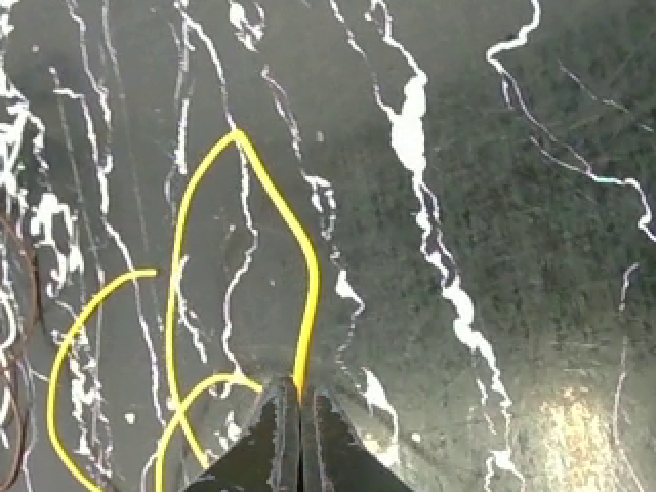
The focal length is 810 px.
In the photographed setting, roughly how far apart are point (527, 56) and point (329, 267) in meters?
0.087

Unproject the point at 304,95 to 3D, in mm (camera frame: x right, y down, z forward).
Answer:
(-8, -48, 263)

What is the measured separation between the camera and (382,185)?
0.799 feet

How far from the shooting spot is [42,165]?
1.174 ft

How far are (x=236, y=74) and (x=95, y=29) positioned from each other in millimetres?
87

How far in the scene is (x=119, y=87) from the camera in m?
0.323

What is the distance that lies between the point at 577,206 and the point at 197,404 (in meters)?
0.158

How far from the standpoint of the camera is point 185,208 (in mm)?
298

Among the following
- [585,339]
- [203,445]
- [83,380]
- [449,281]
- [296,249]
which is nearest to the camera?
[585,339]

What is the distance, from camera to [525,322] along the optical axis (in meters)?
0.214

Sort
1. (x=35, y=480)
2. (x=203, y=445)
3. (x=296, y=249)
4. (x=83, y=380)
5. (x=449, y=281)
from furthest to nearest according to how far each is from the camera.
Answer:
(x=35, y=480) → (x=83, y=380) → (x=203, y=445) → (x=296, y=249) → (x=449, y=281)

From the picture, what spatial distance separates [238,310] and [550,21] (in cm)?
13.9

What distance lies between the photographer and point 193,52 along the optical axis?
11.64 inches

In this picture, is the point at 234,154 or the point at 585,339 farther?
the point at 234,154

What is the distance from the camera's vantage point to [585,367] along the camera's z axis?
0.204 m

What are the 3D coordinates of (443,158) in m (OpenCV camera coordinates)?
(0.033, -0.024, 0.231)

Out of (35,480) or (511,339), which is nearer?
(511,339)

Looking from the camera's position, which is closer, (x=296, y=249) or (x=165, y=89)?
(x=296, y=249)

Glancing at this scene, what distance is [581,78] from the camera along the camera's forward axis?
8.11 inches

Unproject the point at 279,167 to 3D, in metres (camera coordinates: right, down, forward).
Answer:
(-0.016, -0.026, 0.269)

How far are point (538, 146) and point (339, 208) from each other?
2.64 inches

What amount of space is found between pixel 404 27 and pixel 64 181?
0.178 metres

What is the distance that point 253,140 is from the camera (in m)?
0.277
